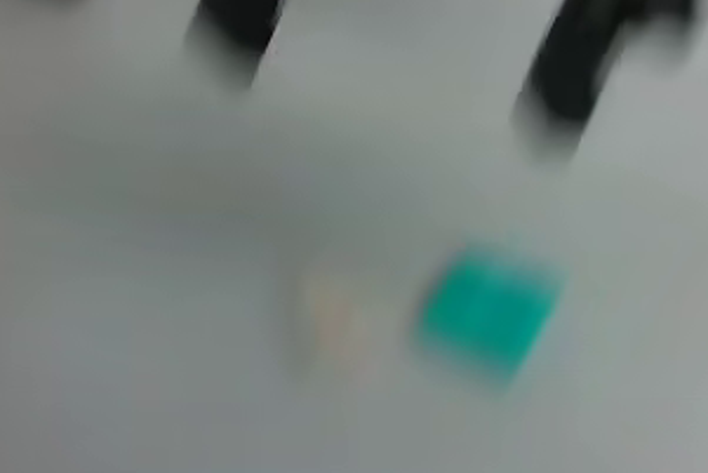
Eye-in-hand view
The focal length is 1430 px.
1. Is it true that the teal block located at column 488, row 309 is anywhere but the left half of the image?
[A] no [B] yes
[B] yes
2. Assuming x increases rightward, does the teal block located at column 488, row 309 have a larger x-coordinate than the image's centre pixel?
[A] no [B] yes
[B] yes
